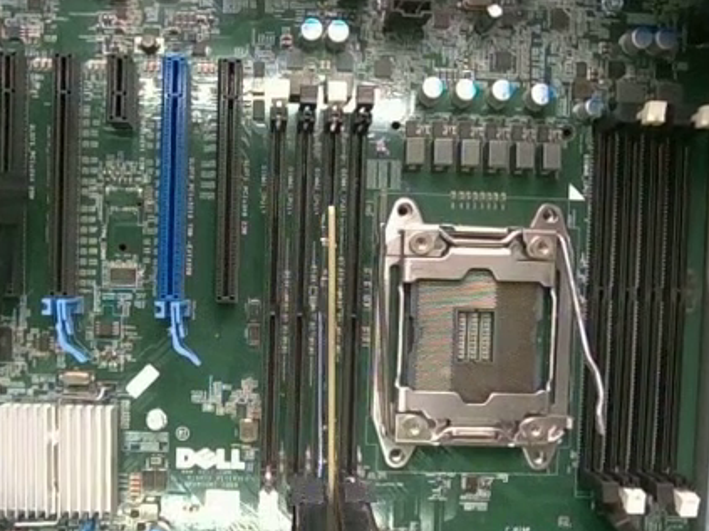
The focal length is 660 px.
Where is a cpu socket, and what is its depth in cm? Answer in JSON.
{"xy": [473, 302], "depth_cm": 25.1}
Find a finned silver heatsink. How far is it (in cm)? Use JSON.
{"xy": [56, 449], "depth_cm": 24.7}
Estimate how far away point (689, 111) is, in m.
0.235
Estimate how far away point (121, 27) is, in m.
0.248
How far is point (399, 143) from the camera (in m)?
0.251
